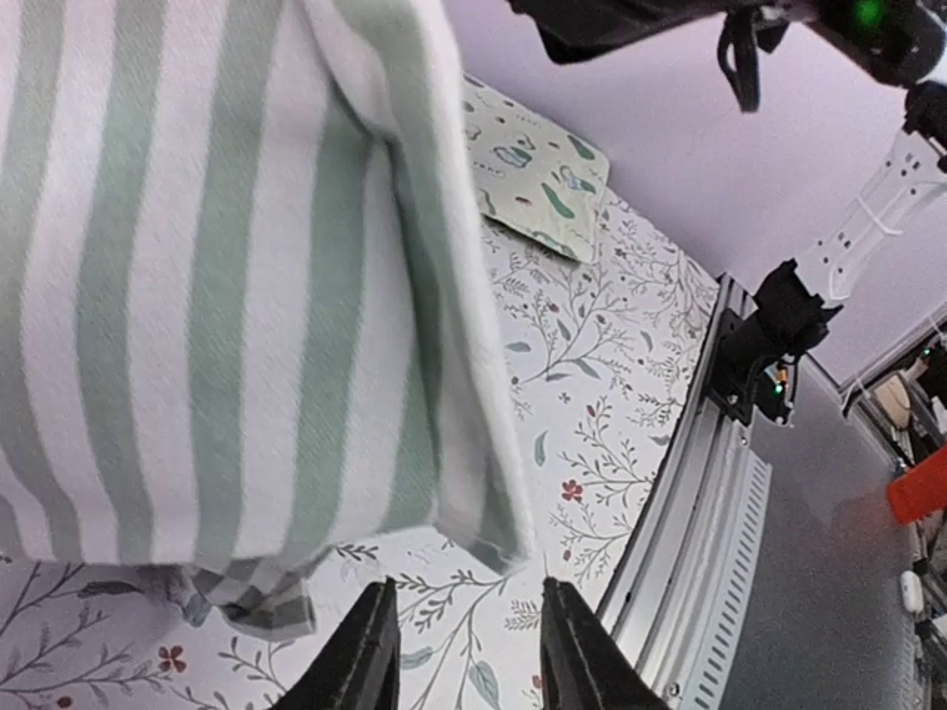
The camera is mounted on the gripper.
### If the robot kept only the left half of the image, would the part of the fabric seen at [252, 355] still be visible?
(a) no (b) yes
(b)

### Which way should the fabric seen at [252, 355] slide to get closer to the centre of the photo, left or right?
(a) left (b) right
(b)

